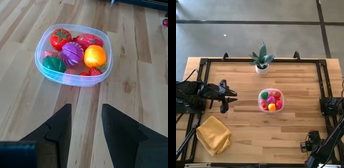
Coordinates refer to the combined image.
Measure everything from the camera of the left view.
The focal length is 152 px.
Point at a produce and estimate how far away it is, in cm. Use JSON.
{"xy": [77, 53], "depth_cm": 33.0}
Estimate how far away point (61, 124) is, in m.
0.073
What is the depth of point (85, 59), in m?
0.337
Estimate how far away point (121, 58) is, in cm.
40.0
